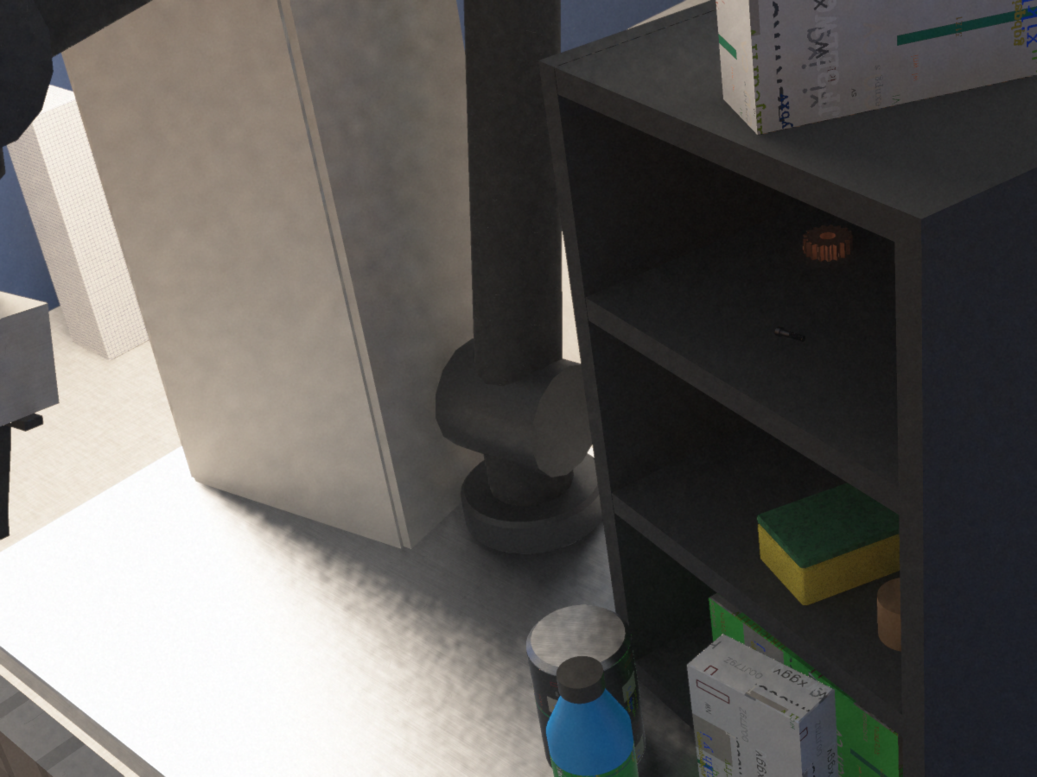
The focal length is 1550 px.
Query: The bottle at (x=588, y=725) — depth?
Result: 97.5 centimeters.
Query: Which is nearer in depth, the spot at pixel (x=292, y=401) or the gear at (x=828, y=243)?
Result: The gear at (x=828, y=243).
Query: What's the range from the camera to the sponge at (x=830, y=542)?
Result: 96.1 centimeters.
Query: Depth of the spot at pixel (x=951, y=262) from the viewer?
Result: 72.2 centimeters.
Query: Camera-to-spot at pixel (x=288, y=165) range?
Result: 120.1 centimeters.
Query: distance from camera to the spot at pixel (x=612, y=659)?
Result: 105.3 centimeters.
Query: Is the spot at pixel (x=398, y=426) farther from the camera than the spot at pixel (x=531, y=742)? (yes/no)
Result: Yes.
